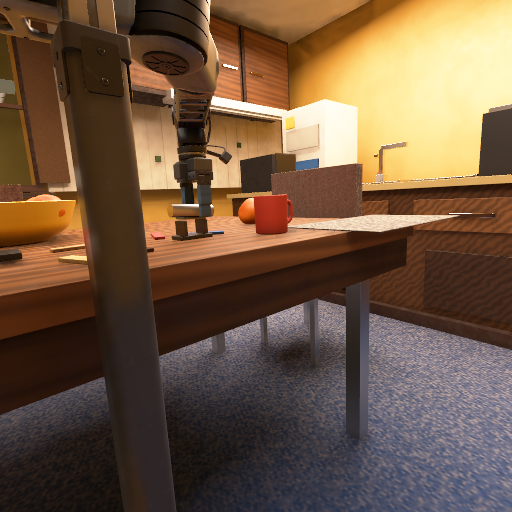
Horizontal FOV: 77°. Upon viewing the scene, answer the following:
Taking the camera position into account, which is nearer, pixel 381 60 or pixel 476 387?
pixel 476 387

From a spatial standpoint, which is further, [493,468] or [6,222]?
[493,468]

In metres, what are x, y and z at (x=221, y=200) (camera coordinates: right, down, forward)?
(-0.435, -0.700, 4.036)

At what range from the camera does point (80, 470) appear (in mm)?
1040

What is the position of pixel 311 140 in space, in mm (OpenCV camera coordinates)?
(481, -1001, 2774)

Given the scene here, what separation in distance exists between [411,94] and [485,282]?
2113mm

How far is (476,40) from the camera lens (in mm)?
2577

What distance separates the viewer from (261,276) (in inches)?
24.04

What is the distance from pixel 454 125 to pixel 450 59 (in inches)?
21.60

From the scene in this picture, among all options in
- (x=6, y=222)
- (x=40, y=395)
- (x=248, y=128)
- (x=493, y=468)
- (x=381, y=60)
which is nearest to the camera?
(x=40, y=395)

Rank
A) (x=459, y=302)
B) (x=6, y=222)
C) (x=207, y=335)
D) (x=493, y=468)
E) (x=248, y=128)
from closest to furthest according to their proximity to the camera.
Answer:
(x=207, y=335) → (x=6, y=222) → (x=493, y=468) → (x=459, y=302) → (x=248, y=128)

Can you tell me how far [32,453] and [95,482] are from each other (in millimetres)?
316

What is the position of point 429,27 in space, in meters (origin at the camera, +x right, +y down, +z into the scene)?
(1.525, -2.009, 2.813)

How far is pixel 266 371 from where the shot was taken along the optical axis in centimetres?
157.4

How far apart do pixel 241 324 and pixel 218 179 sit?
11.010 ft

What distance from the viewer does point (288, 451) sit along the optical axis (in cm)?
107.4

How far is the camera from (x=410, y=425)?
1.164 meters

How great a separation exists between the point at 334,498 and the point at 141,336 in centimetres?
89.8

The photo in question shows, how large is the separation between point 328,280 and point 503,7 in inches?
121.13

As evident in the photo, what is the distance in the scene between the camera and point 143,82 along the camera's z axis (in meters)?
2.718

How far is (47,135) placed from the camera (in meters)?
2.611

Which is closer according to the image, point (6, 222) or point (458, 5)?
point (6, 222)

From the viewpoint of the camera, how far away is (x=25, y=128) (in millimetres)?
2697
